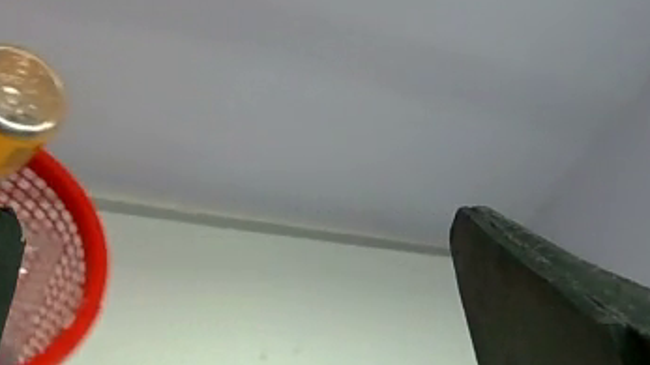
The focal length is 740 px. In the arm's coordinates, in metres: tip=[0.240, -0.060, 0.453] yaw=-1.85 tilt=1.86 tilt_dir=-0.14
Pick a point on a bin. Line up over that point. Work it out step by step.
Bin: at (66, 231)
Where the gripper would land: below the picture
Offset right in the picture ≈ -0.024 m
Offset up in the picture ≈ 0.261 m
Picture right, in the arm's axes = (cos(yaw), sin(yaw)) = (cos(-1.85), sin(-1.85)) = (-0.276, -0.961)
Picture up, in the arm's axes = (-sin(yaw), cos(yaw)) = (0.961, -0.276)
Move = offset right * picture right + offset up * picture up = -0.024 * (-0.276, -0.961) + 0.261 * (0.961, -0.276) = (0.257, -0.049) m
New position = tip + move = (0.240, -0.060) + (0.257, -0.049) = (0.497, -0.109) m
Length of the move = sqrt(0.257^2 + (-0.049)^2) = 0.262 m
Lined up already (within 0.02 m)? 0.262 >= 0.02, so no
